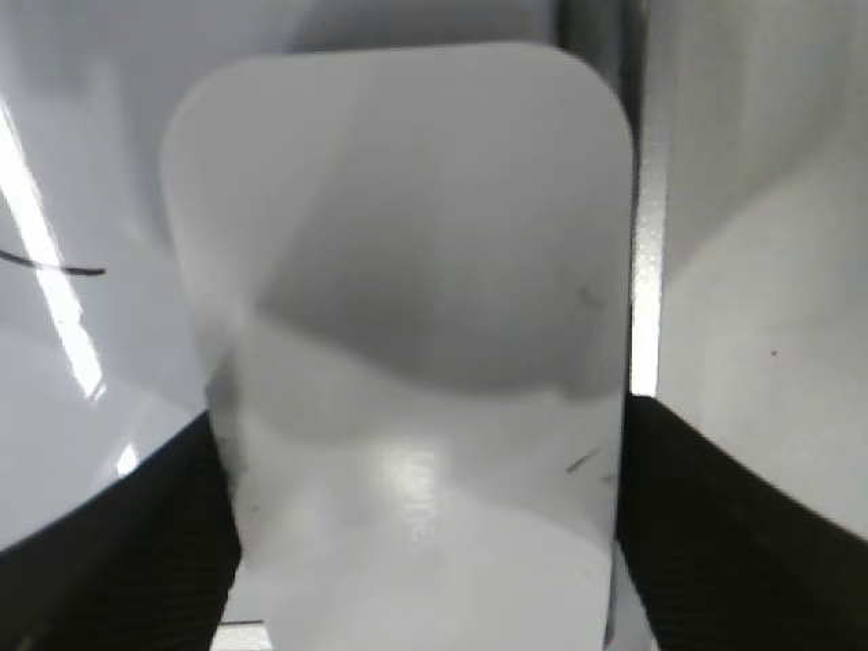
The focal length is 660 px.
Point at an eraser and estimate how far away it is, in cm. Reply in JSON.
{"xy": [414, 341], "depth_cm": 9.5}
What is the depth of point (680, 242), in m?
0.129
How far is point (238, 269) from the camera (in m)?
0.092
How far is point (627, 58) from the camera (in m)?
0.111
